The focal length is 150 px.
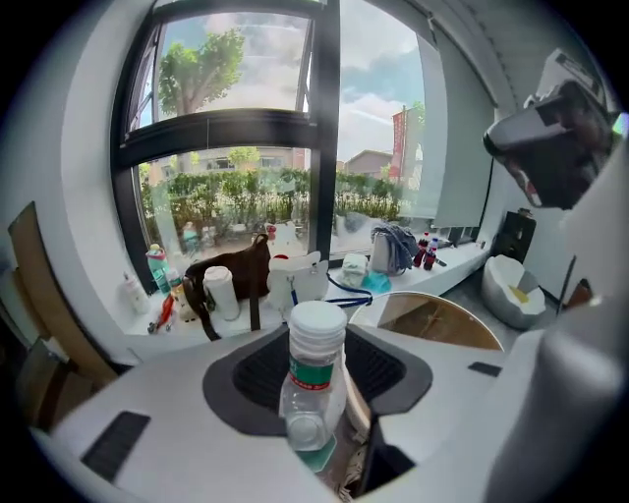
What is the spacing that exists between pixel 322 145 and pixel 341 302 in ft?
2.10

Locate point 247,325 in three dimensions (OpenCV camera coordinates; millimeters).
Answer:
(-235, 255, 462)

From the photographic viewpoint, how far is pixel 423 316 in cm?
55.8

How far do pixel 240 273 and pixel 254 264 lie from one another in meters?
0.07

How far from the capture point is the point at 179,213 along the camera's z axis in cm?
62.2

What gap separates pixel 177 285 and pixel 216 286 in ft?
0.55

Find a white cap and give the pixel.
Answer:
(319, 319)

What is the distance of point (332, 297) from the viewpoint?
0.61 meters

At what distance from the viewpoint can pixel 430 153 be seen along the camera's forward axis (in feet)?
2.31

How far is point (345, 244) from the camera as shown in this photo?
37.50 inches

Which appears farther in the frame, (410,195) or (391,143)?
(410,195)

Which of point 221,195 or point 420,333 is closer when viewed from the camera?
point 420,333

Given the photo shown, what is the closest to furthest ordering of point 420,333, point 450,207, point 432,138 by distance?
point 420,333 → point 432,138 → point 450,207

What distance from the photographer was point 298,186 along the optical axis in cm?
75.9

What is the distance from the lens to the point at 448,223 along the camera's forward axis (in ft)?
3.28

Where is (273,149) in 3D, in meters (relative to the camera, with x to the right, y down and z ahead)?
(-0.194, -0.489, 0.608)

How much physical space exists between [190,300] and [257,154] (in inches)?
26.49

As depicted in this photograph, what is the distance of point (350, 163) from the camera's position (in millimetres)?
630
